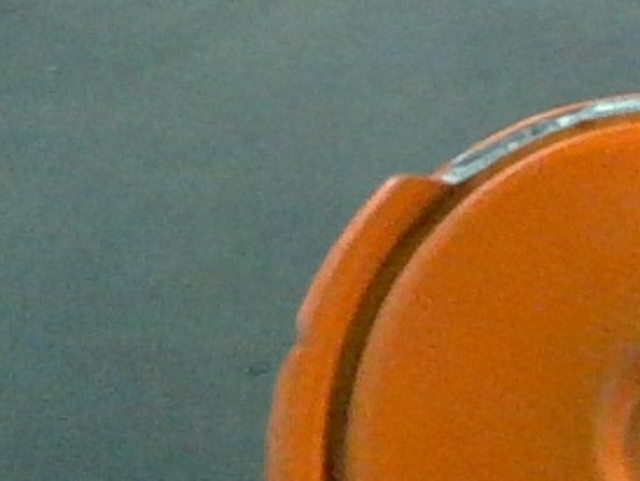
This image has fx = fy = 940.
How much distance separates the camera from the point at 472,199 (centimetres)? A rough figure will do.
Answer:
7 centimetres
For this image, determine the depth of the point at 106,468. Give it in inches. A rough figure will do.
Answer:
16 inches
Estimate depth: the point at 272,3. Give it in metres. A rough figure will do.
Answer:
0.85 metres
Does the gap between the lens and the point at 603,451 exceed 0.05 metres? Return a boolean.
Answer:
True
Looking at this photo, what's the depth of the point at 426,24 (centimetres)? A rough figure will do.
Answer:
80 centimetres
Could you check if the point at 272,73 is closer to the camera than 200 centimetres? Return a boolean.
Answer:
True
